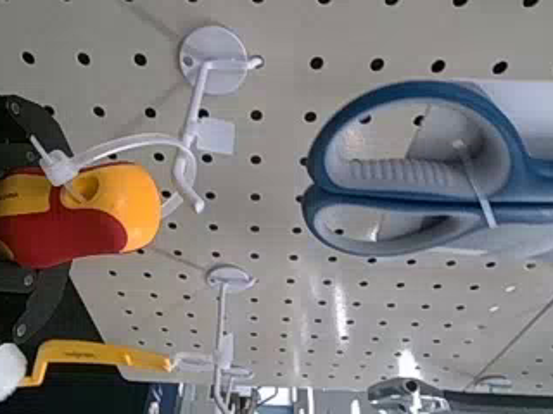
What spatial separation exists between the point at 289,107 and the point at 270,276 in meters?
0.145

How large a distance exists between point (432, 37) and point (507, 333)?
29.4 centimetres

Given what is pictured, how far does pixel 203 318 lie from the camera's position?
339mm

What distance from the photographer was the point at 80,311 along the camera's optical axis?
36.3cm

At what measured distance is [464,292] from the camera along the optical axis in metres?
0.308

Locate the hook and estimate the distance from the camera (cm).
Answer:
(204, 69), 17.0 cm

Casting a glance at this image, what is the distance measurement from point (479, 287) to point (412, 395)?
12.3 centimetres

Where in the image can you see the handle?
[44,216]

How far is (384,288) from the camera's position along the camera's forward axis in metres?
0.307

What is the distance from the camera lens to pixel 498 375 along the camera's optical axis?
410 mm

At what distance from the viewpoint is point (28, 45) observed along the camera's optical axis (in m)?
0.175

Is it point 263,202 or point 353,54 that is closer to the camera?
point 353,54

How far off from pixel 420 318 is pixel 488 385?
169mm

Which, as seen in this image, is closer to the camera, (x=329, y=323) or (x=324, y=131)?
(x=324, y=131)

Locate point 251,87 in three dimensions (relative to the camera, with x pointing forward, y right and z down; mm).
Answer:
(191, -13, -61)

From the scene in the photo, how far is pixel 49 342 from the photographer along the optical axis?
0.796 feet

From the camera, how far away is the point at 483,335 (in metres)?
0.355

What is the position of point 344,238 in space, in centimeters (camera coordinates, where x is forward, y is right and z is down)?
(14.7, 2.6, 1.2)

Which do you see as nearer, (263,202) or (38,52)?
(38,52)
